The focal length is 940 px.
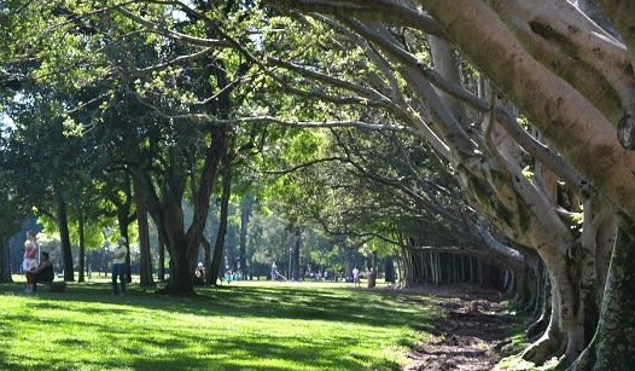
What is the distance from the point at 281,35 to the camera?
1577cm

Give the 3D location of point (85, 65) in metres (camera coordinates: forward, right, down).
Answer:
(18.35, -4.45, -2.29)

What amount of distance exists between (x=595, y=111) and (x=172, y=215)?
2698 cm

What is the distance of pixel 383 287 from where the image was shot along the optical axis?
71.9m

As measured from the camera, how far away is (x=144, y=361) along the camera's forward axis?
11604 millimetres

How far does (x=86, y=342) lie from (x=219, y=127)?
60.5 feet

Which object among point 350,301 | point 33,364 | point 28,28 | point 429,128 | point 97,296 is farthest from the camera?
point 350,301

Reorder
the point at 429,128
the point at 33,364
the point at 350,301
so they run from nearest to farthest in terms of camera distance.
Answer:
the point at 33,364 < the point at 429,128 < the point at 350,301

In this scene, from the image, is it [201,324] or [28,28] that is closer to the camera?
[28,28]

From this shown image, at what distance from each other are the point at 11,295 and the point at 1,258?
20.4 meters

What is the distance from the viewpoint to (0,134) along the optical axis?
4014cm

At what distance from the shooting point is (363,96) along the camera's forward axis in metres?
18.8

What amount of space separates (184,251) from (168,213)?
288 centimetres

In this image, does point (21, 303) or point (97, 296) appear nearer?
point (21, 303)

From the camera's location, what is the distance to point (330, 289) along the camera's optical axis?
53.6 m

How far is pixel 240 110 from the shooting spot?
24115mm

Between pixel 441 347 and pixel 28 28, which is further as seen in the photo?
pixel 441 347

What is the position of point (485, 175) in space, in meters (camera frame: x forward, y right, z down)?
(14.75, 2.65, -0.15)

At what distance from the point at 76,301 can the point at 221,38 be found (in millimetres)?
9434

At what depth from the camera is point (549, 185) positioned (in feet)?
60.1

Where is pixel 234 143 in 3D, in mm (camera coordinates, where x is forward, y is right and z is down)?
(36524, -3179, -1626)

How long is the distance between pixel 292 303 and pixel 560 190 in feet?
46.1

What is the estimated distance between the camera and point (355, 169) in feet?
131
